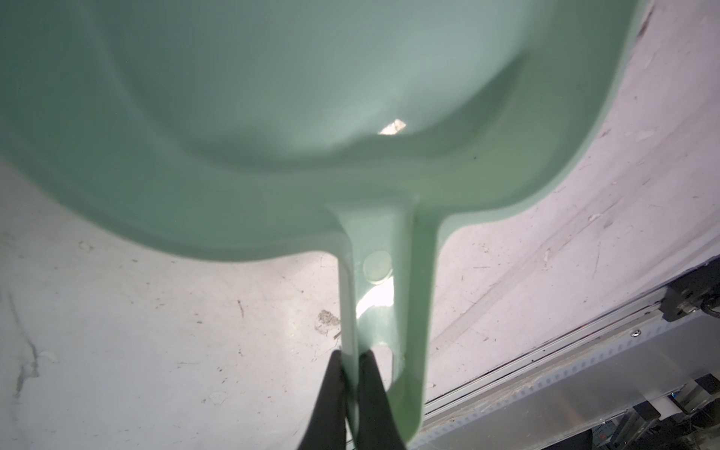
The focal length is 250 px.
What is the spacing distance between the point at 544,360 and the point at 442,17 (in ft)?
1.09

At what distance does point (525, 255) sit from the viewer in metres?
0.16

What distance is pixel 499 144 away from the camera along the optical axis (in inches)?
3.54

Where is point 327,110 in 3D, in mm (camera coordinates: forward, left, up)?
(81, 8, 33)

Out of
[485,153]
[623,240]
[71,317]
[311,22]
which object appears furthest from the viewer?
[623,240]

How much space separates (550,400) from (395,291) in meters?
0.45

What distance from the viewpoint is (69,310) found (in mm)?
114

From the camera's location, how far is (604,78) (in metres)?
0.07

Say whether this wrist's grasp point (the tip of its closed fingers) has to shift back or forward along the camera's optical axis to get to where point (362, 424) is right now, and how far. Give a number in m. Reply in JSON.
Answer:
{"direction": "back", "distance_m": 0.029}

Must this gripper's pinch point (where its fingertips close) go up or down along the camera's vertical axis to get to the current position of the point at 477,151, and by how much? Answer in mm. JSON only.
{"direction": "up", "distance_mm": 75}

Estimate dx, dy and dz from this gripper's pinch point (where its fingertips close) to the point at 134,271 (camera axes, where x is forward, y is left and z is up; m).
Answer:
(0.016, 0.094, 0.031)

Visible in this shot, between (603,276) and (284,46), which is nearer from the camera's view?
(284,46)

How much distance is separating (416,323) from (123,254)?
4.69 inches

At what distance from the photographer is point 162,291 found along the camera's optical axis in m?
0.12

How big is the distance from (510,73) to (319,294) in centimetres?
12.6

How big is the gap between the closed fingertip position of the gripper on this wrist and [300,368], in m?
0.10

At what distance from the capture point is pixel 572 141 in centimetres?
7.6

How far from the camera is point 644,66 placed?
106 mm

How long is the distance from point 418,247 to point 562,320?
238 mm

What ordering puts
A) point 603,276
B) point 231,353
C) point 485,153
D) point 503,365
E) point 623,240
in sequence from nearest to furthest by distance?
1. point 485,153
2. point 231,353
3. point 623,240
4. point 603,276
5. point 503,365

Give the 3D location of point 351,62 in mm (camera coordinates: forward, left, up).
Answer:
(77, 1, 45)

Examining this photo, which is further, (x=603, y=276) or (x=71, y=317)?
(x=603, y=276)

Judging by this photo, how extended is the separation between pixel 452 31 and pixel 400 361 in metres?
0.10

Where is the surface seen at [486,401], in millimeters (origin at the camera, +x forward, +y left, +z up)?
(304, -160, -202)

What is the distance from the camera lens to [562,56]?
7.9 cm

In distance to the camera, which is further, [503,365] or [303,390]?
[503,365]

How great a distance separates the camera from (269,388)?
0.614ft
